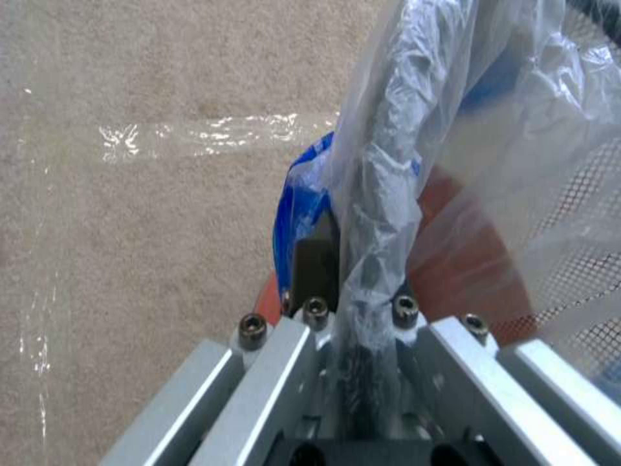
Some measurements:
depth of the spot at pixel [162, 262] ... 369 mm
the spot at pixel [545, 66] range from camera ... 135 mm
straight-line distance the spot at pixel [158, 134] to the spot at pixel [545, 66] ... 411 mm
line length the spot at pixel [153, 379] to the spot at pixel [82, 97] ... 281 mm
